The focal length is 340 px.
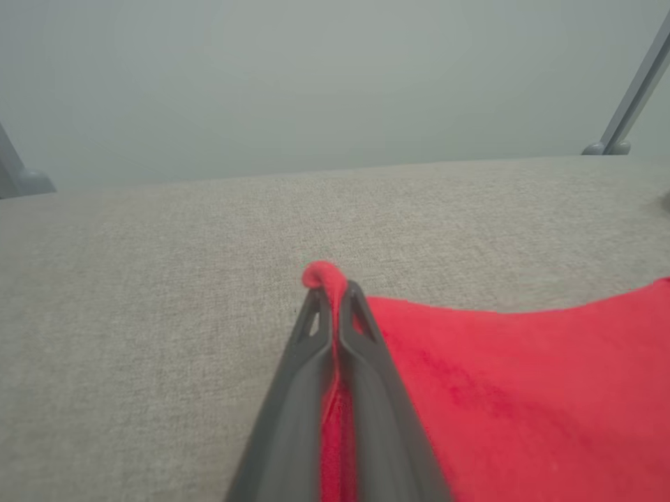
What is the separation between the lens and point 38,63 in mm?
404

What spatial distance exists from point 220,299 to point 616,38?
71.0 cm

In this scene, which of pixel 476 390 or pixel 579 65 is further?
pixel 579 65

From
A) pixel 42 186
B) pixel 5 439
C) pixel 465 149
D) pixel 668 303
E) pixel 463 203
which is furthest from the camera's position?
pixel 465 149

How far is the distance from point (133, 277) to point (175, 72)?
0.386 meters

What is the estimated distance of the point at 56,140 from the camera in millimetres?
465

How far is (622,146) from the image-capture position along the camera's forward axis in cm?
65.9

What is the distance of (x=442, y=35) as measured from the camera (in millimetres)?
471

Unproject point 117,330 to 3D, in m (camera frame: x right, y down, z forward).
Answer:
(-0.084, 0.031, 0.132)

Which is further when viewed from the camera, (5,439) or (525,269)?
(525,269)

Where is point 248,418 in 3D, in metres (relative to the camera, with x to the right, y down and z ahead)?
(-0.028, 0.054, 0.107)

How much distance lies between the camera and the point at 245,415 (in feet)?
0.355

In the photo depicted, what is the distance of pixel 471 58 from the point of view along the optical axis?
0.499m

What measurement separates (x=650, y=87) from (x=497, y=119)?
11.66 inches

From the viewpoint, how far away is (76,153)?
0.480m

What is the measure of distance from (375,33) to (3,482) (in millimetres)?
526

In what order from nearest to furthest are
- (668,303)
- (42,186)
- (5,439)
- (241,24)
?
(5,439) → (668,303) → (241,24) → (42,186)

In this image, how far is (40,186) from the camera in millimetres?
495

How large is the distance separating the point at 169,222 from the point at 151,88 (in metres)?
0.351

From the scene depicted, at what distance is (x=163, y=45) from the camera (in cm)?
41.8

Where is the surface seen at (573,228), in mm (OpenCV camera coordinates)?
(139, -13, 196)

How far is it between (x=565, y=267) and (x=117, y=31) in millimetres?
506
